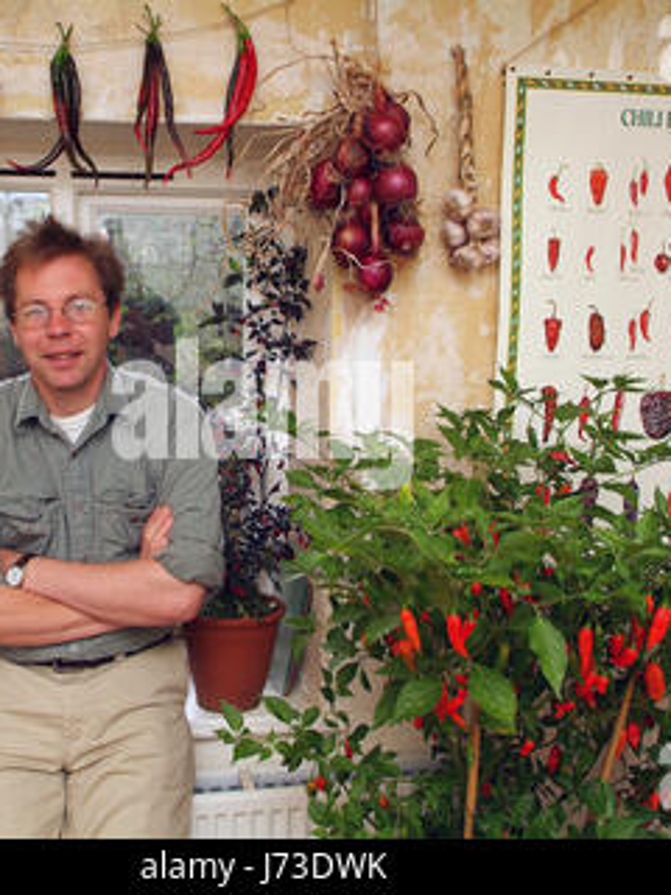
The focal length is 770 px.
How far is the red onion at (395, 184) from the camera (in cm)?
147.8
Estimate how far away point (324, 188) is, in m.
1.498
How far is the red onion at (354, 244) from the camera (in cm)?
150.8
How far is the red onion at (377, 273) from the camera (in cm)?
151.2
